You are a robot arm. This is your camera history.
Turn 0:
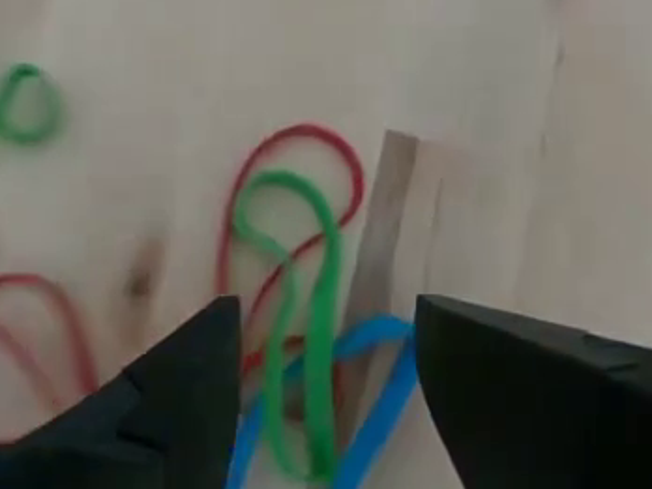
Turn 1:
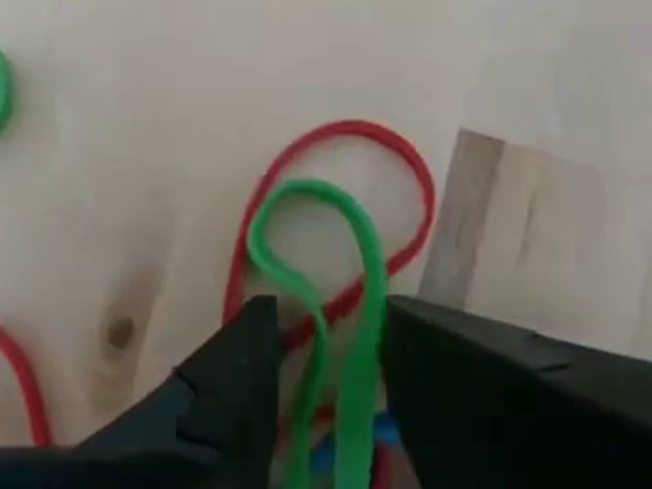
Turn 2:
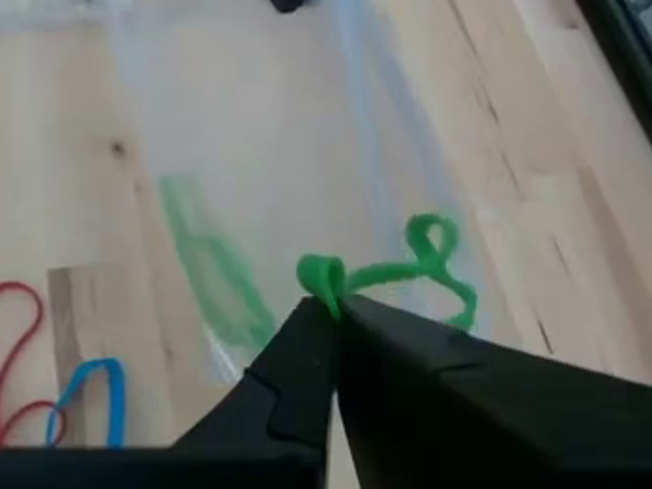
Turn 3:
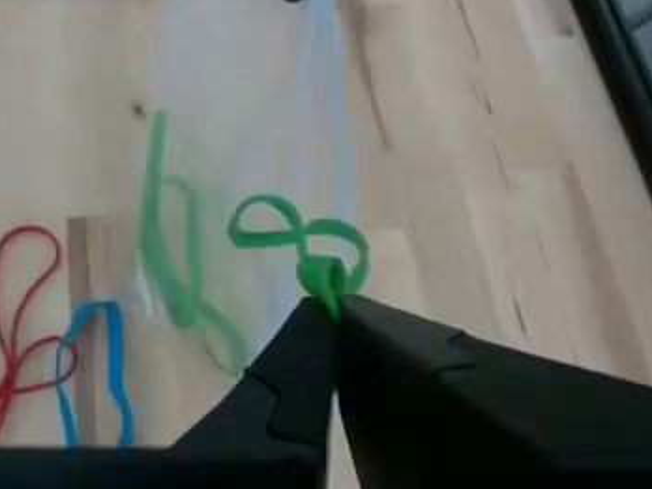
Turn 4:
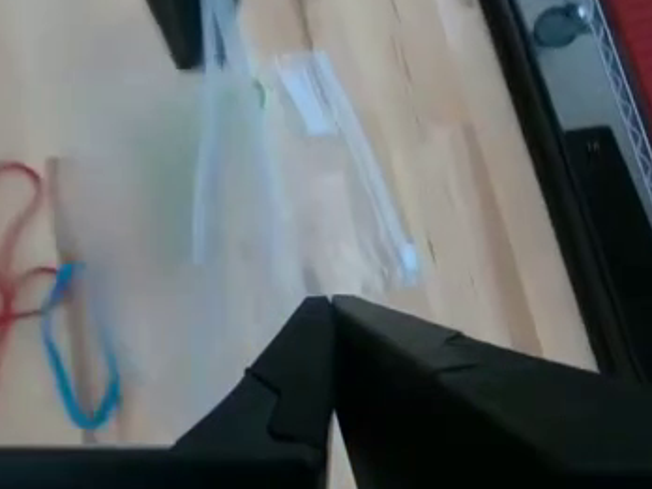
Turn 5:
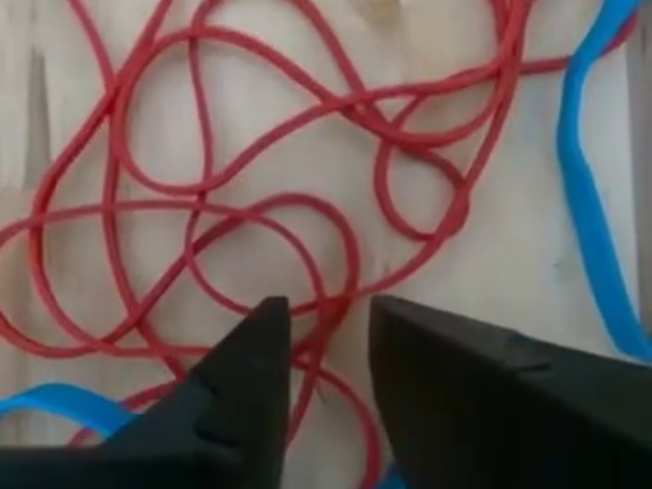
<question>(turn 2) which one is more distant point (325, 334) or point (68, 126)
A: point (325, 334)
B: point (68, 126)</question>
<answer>B</answer>
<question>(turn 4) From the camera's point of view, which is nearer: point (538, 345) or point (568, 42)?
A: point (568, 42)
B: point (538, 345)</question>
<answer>B</answer>
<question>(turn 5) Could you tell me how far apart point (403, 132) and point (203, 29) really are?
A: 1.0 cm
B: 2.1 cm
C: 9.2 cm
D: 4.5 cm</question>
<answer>D</answer>
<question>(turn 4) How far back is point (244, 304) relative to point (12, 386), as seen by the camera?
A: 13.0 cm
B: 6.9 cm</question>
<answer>B</answer>
